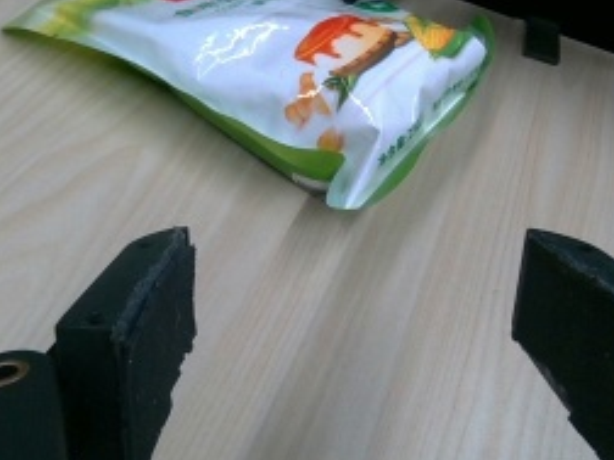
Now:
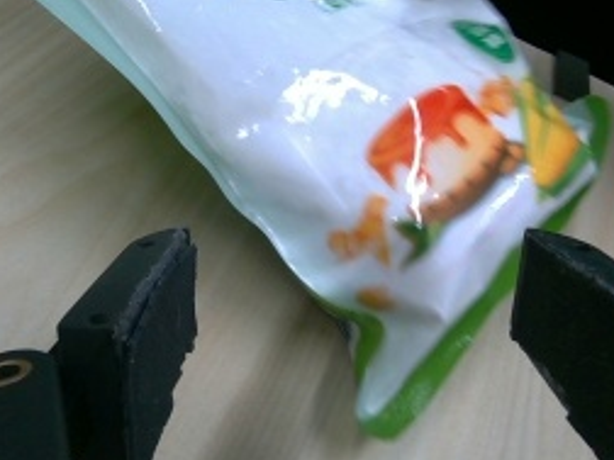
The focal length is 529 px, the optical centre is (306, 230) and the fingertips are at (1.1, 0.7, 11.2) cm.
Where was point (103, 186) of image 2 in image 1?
[114, 167]
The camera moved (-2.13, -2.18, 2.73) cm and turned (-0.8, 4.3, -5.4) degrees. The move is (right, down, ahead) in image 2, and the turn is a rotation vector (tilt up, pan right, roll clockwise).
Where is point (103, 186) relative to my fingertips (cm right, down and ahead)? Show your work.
Same point in image 1: (114, 167)
Lens distortion: small
Corrected for the turn = (114, 167) rotated by (0.8, -4.3, 5.4) degrees = (75, 137)
Shift in y = 137 - 186 = -49 px
Pixels from centre = 137 - 230 = -93 px
Depth = (focal length × move down - pixels from centre × move ahead) / shift = (529 × (-2.18) - (-93) × 2.73) / (-49) = (-1153.22 - (-253.89)) / (-49) = -899.33 / (-49) = 18.4 cm
Right of the camera = (x - centre x) × depth / focal length = (103 - 306) × 18.4 / 529 = -7.1 cm
Down from the camera = (y - centre y) × depth / focal length = (186 - 230) × 18.4 / 529 = -1.5 cm
From the fingertips = (right, down, depth) - fingertips = (-7.1, -1.5, 18.4) - (1.1, 0.7, 11.2) = (-8.2, -2.2, 7.2) cm
Between the fingers? no
